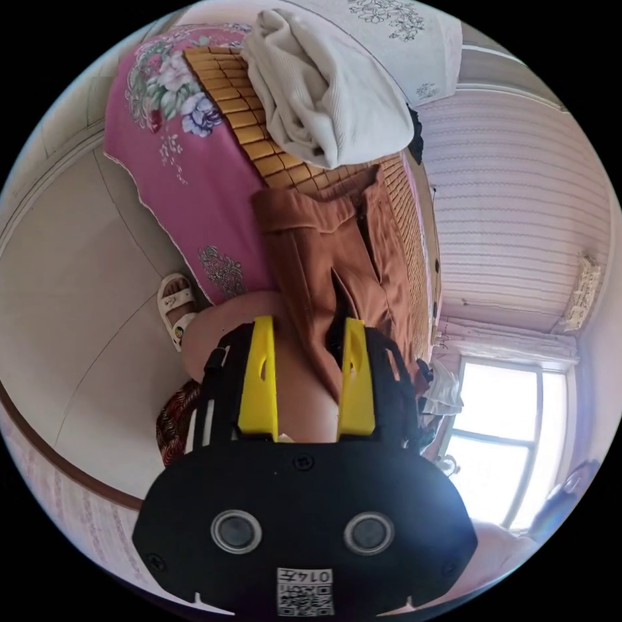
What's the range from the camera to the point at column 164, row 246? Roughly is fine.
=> 18 inches
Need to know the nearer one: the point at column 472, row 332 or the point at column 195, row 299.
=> the point at column 195, row 299
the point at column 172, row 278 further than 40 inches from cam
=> no
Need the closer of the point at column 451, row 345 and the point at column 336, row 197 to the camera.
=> the point at column 336, row 197
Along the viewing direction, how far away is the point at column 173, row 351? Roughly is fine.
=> 20 inches
